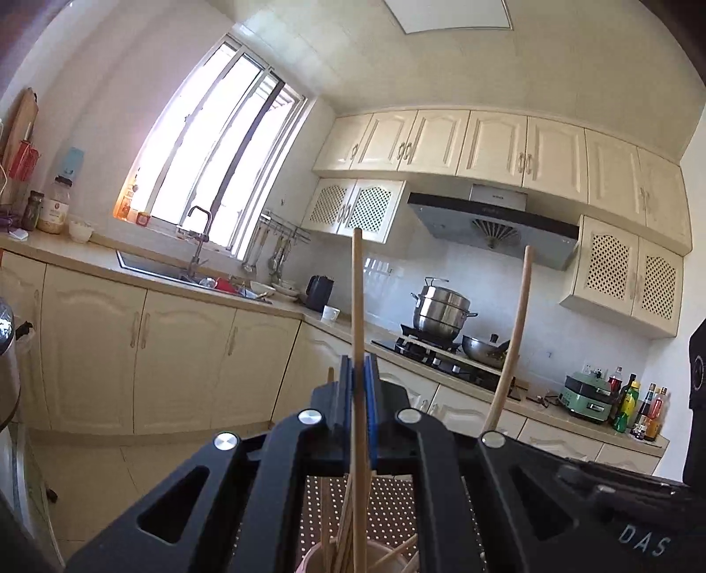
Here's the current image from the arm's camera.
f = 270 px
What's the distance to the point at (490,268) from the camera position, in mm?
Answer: 1667 millimeters
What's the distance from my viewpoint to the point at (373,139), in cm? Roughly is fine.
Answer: 191 centimeters
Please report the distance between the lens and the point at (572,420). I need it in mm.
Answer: 829 millimeters
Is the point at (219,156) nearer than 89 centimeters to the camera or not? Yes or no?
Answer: no
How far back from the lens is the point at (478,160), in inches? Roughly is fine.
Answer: 56 inches
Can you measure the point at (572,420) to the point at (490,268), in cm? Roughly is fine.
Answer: 112 centimeters
